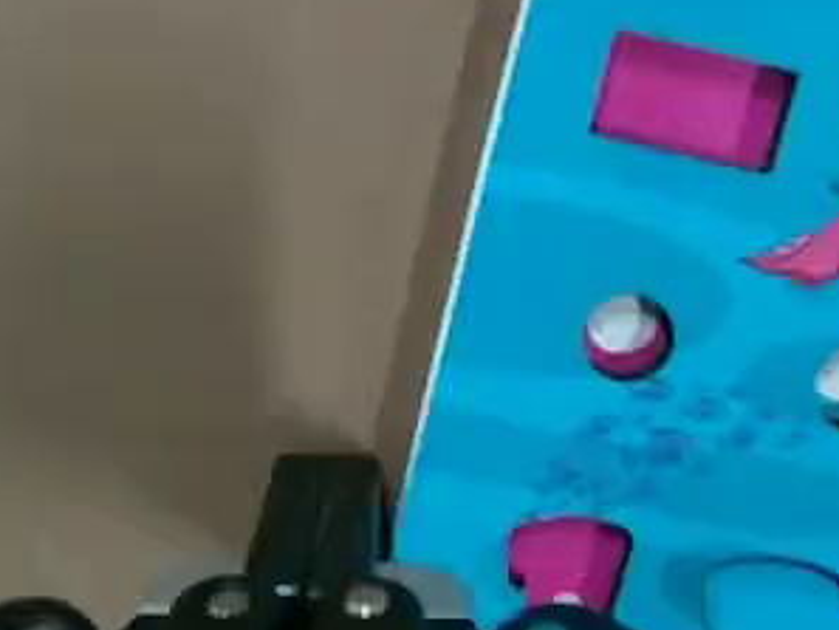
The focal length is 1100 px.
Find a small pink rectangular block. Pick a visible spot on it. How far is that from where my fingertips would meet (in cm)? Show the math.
Where the fingertips would meet: at (330, 515), depth ≈ 15.6 cm
Small pink rectangular block: at (676, 100), depth ≈ 13.7 cm
Forward = object depth - fingertip depth = 13.7 - 15.6 = -1.9 cm
Right of the fingertips ≈ 4.4 cm
Down from the fingertips ≈ -5.8 cm
Total distance = √(forward² + right² + down²) = √((-1.9)² + 4.4² + (-5.8)²) = 7.5 cm
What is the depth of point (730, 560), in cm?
14.7
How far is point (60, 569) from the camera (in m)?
0.16
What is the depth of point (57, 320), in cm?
15.0
